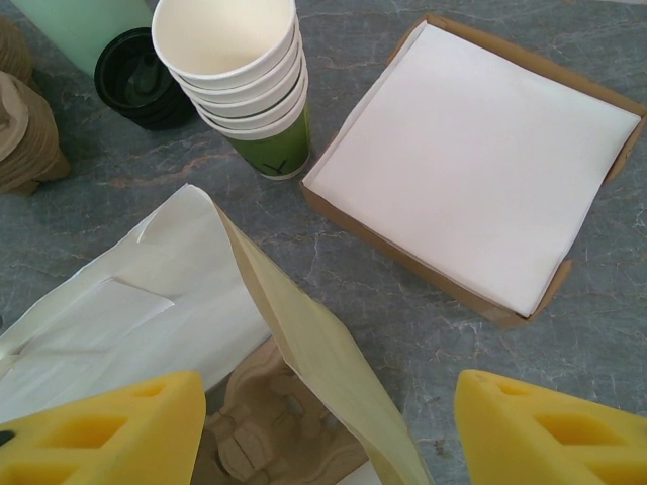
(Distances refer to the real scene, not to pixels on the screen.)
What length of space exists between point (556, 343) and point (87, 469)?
35.7cm

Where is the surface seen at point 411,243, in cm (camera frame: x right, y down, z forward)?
(6.7, 0.3, 31.4)

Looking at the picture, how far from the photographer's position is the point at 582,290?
1.102ft

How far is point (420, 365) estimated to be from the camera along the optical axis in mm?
332

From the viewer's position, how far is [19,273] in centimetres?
39.4

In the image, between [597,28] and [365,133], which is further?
[597,28]

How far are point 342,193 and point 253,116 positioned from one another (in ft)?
0.325

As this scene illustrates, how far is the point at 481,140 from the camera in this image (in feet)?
1.098

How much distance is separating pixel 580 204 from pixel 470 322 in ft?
0.427

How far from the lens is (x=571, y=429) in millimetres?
71

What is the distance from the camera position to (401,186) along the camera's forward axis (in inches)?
12.96

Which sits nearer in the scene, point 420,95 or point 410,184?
point 410,184

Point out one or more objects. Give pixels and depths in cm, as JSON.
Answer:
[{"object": "brown cardboard carrier", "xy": [274, 435], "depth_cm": 29.9}]

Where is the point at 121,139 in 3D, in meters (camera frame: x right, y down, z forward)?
(-0.223, -0.108, 0.426)

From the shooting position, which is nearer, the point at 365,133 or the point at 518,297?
the point at 518,297

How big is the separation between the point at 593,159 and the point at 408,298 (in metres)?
0.191

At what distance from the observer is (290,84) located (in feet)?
0.868

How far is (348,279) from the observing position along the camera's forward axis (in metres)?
0.359
